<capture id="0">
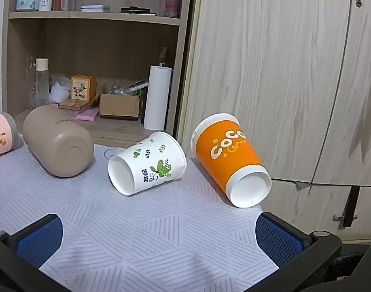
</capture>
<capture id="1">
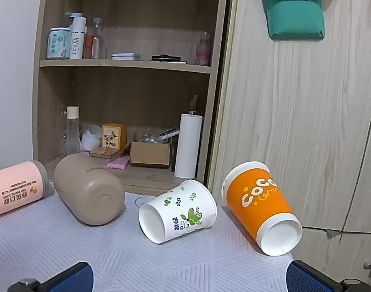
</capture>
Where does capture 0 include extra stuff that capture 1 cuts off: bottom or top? Bottom.
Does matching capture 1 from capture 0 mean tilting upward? Yes.
